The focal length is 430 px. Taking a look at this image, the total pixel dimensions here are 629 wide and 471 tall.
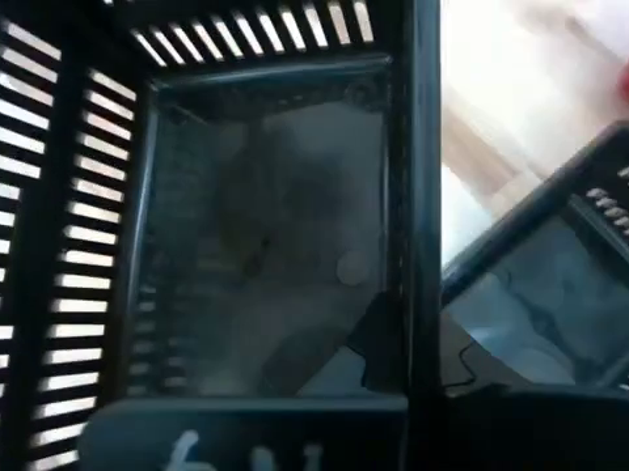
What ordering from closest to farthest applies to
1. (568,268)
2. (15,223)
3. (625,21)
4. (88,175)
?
(15,223) < (88,175) < (568,268) < (625,21)

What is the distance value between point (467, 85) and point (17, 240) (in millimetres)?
242

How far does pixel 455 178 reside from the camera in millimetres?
246

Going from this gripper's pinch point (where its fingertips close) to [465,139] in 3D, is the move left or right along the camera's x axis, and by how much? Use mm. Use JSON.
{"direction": "right", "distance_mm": 73}

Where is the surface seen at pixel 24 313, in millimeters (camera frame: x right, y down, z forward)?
(-82, 22, 127)

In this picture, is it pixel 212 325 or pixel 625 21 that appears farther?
pixel 625 21

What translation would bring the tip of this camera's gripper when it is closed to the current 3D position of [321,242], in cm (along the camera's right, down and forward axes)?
(-1.6, -1.7, 3.9)

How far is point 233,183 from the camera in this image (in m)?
0.158

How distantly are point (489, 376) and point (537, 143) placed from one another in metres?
0.226

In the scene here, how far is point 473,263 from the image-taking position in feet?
0.626

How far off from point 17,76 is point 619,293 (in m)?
0.274

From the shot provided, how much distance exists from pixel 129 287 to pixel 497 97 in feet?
0.752

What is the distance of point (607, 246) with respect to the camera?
224 mm

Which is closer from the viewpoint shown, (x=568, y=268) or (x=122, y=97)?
(x=122, y=97)

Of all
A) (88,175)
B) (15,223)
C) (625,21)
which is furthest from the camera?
(625,21)

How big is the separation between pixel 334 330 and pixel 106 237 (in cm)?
8.4

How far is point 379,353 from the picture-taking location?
2.79 inches

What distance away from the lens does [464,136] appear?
9.88 inches

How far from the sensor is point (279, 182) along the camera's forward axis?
155mm

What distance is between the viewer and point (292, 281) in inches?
5.76

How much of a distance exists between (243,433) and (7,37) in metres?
0.138

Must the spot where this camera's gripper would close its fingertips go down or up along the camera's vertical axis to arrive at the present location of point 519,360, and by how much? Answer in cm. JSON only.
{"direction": "down", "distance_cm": 4.7}

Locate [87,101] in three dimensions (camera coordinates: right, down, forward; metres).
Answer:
(-0.074, -0.044, 0.145)

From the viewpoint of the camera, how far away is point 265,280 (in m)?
0.148

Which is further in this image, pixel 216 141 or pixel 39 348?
pixel 216 141

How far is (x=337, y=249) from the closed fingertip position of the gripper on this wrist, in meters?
0.042

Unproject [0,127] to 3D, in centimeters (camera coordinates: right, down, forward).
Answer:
(-8.5, -2.9, 12.2)
